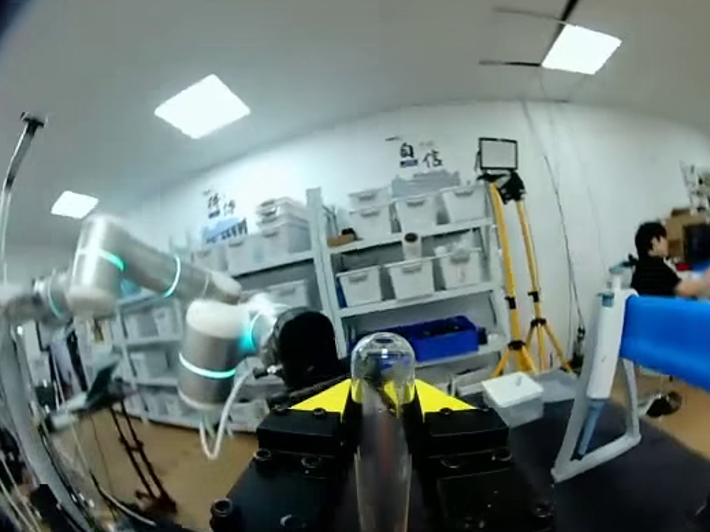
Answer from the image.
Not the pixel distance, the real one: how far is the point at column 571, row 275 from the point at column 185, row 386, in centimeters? About 271.3 cm
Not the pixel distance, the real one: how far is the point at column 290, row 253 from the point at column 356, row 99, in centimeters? About 143.4 cm
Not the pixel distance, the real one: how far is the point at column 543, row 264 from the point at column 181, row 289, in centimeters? About 250.9 cm
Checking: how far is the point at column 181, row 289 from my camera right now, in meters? About 0.613 m
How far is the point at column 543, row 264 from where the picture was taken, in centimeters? About 208.8 cm
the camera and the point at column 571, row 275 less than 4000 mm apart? Yes
